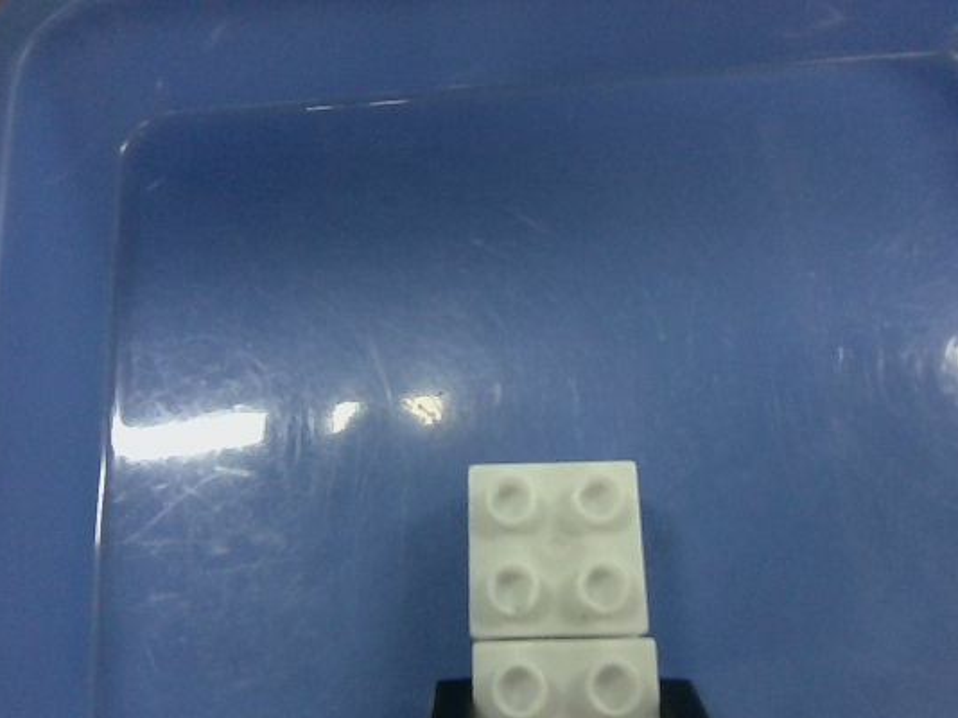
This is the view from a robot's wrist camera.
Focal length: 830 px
Next: the block at (557, 534) or the blue tray, which is closer to the camera? the block
I'm wondering whether the block at (557, 534) is less wide than 2.5 in. yes
